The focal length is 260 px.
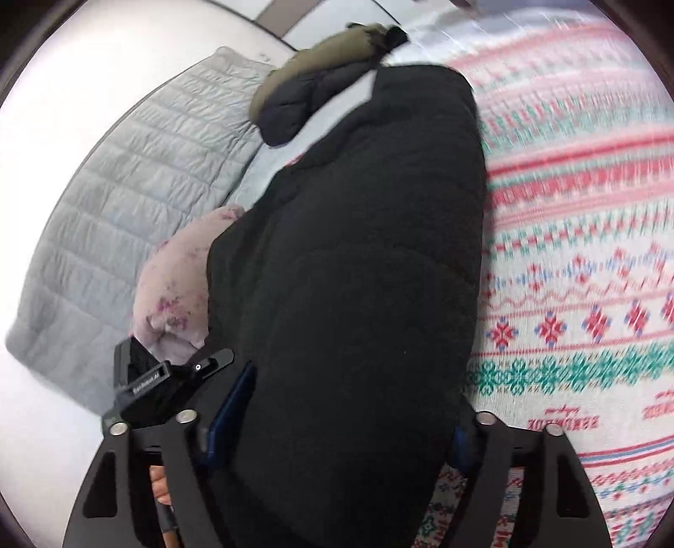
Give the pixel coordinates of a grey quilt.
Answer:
(126, 169)

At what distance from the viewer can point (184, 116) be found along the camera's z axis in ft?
2.457

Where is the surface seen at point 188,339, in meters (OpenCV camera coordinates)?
(-0.279, 0.082, 0.415)

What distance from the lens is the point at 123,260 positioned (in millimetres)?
588

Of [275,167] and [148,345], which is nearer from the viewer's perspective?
[148,345]

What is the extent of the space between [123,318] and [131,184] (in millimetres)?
452

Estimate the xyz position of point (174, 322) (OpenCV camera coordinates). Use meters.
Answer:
(-0.289, 0.049, 0.385)

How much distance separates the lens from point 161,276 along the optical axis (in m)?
0.412

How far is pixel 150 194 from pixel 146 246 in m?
0.193

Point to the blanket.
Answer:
(581, 295)

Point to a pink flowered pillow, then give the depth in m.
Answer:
[177,287], 0.409 m

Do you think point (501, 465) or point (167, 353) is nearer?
point (501, 465)

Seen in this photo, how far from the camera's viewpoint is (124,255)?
59.0 cm

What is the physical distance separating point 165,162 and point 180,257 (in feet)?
1.869

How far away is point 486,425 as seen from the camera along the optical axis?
6.2 centimetres

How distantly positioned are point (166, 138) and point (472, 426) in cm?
115.3

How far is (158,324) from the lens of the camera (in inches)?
14.73

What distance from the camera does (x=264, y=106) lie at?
0.672 meters

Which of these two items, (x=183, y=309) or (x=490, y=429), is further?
(x=183, y=309)

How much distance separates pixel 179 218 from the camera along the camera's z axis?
723 mm
